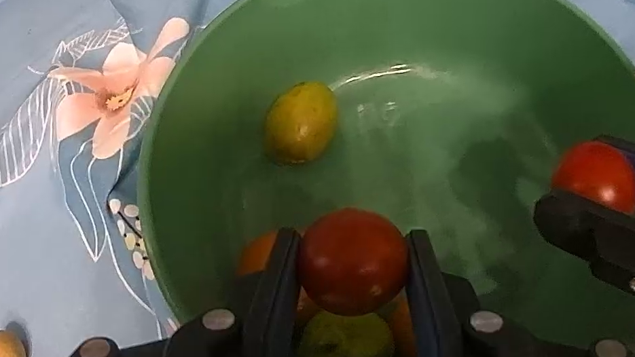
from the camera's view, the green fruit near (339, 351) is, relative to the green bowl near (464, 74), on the left.
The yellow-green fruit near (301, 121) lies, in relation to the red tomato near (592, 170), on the left side of it in the image.
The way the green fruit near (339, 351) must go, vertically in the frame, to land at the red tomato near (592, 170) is up.
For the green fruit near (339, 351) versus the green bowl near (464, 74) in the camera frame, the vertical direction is down.
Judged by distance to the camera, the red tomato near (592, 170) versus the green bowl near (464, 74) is closer.
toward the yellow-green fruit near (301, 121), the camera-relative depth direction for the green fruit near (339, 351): farther
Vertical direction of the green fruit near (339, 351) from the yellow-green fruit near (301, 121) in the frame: down
